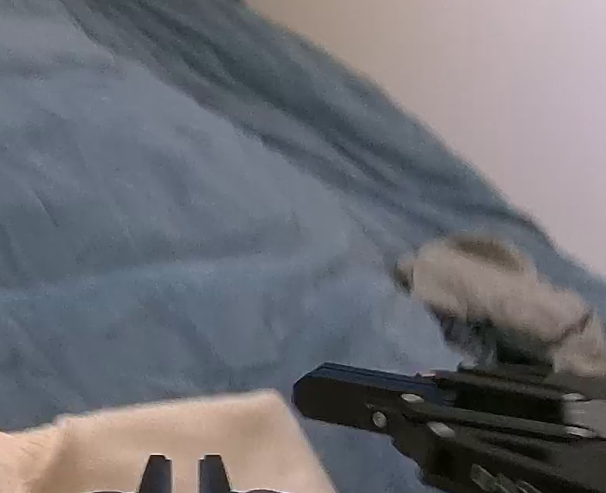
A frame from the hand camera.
What's the distance between the white wall @ [537, 29] and pixel [446, 230]? Round it. Reply in plain English. The white wall @ [537, 29] and pixel [446, 230] sit about 20 inches from each other.
The grey crumpled garment @ [498, 292]: more than 10 inches from the lens or not? Yep.
Is it the case that pixel [260, 360] lies farther from the camera than pixel [576, 161]? Nope.
how far is the grey crumpled garment @ [498, 292] from pixel [576, 161] in real life
Round it. Reply in plain English. The Euclidean distance from pixel [576, 161] to the grey crumpled garment @ [498, 292] measures 22 inches.
